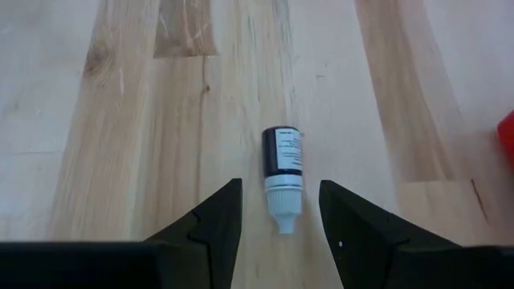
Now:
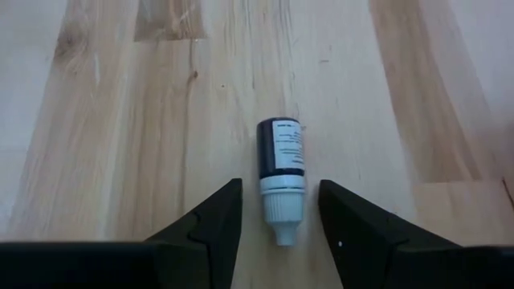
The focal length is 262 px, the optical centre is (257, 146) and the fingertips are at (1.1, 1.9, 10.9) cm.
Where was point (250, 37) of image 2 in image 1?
[255, 54]
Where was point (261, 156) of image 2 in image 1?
[265, 159]
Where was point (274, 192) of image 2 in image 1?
[276, 189]
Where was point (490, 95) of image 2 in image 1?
[463, 105]
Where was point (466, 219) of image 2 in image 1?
[441, 214]
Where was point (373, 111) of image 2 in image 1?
[362, 120]
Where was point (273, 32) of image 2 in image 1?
[276, 51]
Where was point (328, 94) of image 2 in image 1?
[324, 105]
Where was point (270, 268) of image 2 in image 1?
[273, 253]
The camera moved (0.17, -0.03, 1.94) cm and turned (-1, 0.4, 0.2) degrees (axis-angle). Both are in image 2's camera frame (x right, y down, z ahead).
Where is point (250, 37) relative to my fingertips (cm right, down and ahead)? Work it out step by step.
Same point in image 1: (255, 54)
Lens distortion: small
Without the rotation = (255, 54) rotated by (1, -0.4, -0.2) degrees = (253, 49)
Shift in y = 49 - 37 = 12 px
Pixels from centre = 49 - 146 = -97 px
Depth = (focal length * move down - pixels from centre * move ahead) / shift = (262 * (-0.03) - (-97) * 1.94) / 12 = (-7.86 - (-188.18)) / 12 = 180.32 / 12 = 15.0 cm
Right of the camera = (x - centre x) * depth / focal length = (250 - 257) * 15.0 / 262 = -0.4 cm
Down from the camera = (y - centre y) * depth / focal length = (37 - 146) * 15.0 / 262 = -6.2 cm
From the fingertips = (right, down, depth) - fingertips = (-0.4, -6.2, 15.0) - (1.1, 1.9, 10.9) = (-1.5, -8.1, 4.1) cm
Between the fingers? no
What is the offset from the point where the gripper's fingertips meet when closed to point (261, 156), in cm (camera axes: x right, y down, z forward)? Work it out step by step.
Same point in image 1: (265, 159)
Lens distortion: small
Without the rotation = (265, 159) rotated by (1, -0.4, -0.2) degrees = (263, 154)
Shift in x = 263 - 261 = 2 px, too small to triangulate
Estimated depth ≈ 10.4 cm
Right of the camera = (x - centre x) * depth / focal length = (261 - 257) * 10.4 / 262 = 0.2 cm
Down from the camera = (y - centre y) * depth / focal length = (156 - 146) * 10.4 / 262 = 0.4 cm
From the fingertips = (right, down, depth) - fingertips = (0.2, 0.4, 10.4) - (1.1, 1.9, 10.9) = (-0.9, -1.5, -0.5) cm
Between the fingers? maybe
